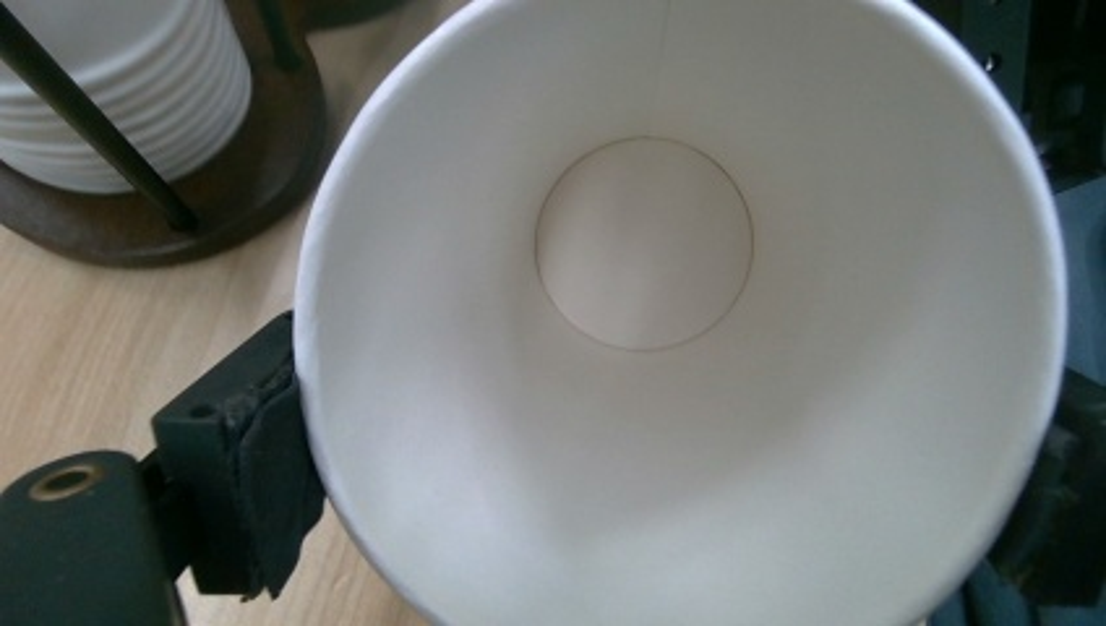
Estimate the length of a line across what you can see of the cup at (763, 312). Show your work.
True size ≈ 9.1 cm
Endpoints: (298, 312), (1062, 312)
Apparent size = 1062 − 298 = 764 px
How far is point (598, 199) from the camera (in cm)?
13.8
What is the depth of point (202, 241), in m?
0.17
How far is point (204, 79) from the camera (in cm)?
15.5
